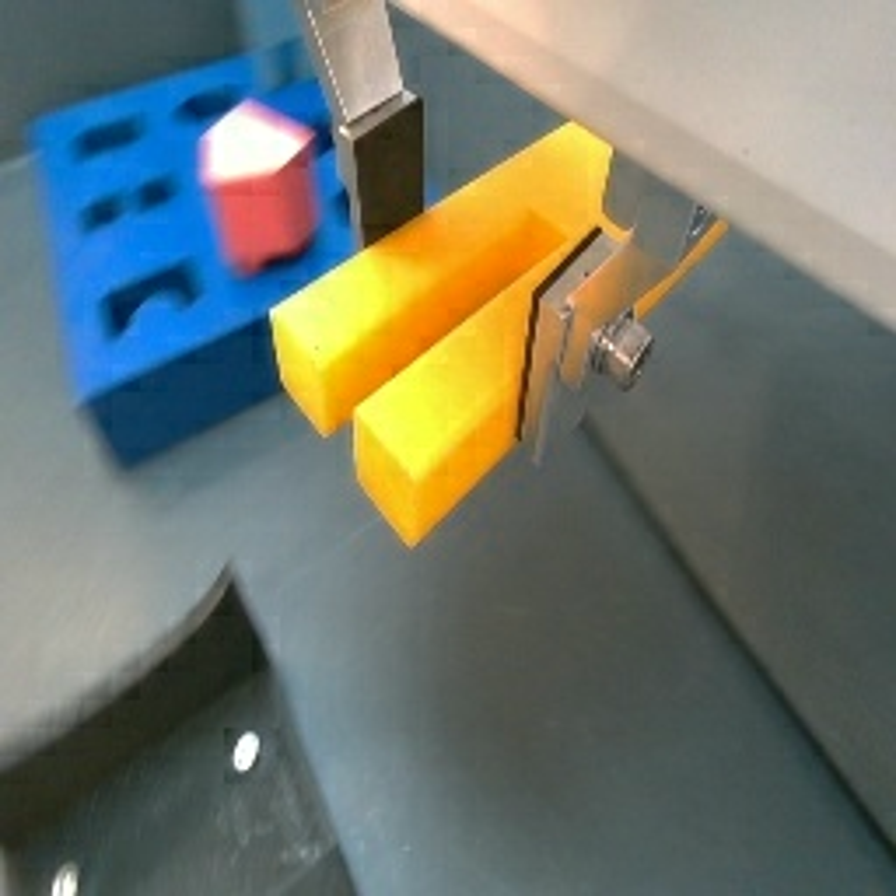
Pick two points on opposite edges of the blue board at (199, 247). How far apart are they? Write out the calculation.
Physical size ≈ 23.0 cm
Opposite edges: (165, 80), (234, 412)
Size in pixels = √((234 − 165)² + (412 − 80)²) = 339 px
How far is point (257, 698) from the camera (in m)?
0.256
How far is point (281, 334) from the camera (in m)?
0.140
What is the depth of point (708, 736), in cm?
26.0
